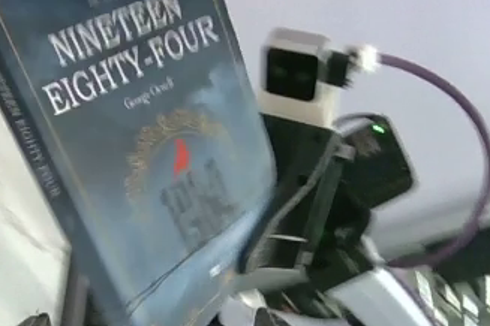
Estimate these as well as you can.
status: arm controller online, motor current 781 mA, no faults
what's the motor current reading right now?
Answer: the motor current is 781 mA.
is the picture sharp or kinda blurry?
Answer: kinda blurry, especially the background
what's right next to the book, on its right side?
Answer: a black and white robotic-looking device
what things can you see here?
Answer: there's a copy of nineteen eighty-four, a black and white mechanical device with a small green light, and a purple cable.
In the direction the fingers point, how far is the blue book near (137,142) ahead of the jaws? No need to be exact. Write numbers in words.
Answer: One hundred thirty-eight millimetres
